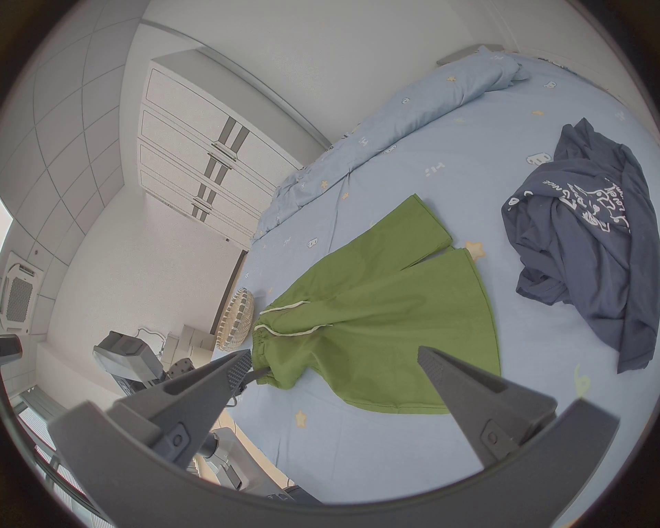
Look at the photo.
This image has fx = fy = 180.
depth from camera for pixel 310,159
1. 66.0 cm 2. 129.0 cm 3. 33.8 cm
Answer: 2
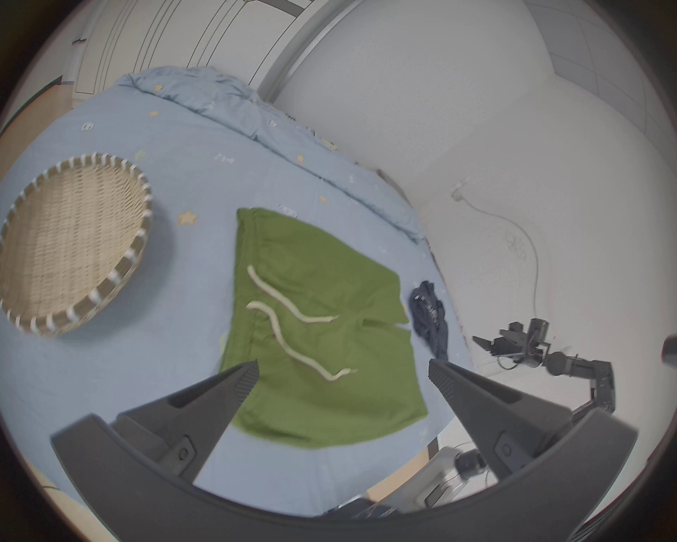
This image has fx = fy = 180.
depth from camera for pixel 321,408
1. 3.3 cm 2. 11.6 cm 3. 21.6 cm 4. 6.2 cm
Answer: 3
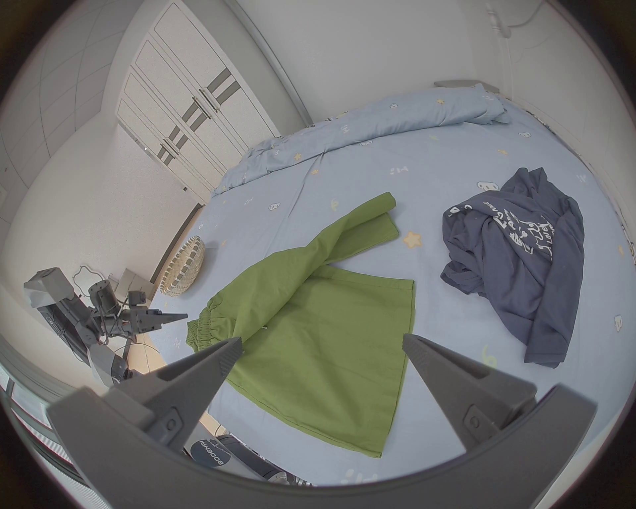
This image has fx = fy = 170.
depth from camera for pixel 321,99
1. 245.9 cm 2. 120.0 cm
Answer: 2
